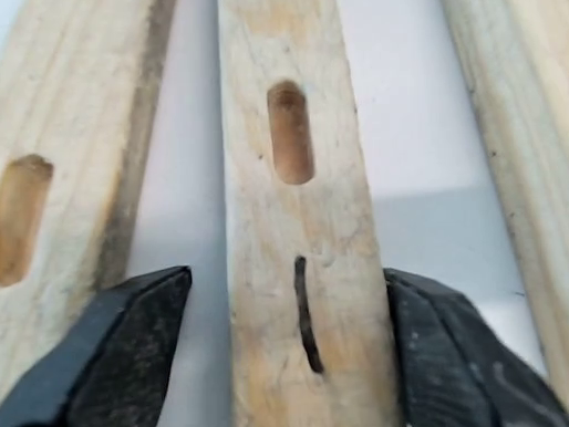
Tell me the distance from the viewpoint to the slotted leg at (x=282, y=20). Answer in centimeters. 11.6 centimeters
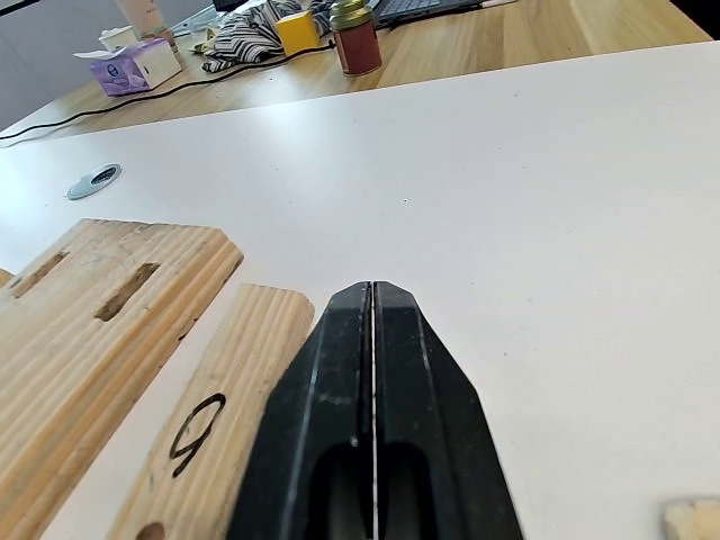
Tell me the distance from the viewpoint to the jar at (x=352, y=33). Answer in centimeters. 40.7 centimeters
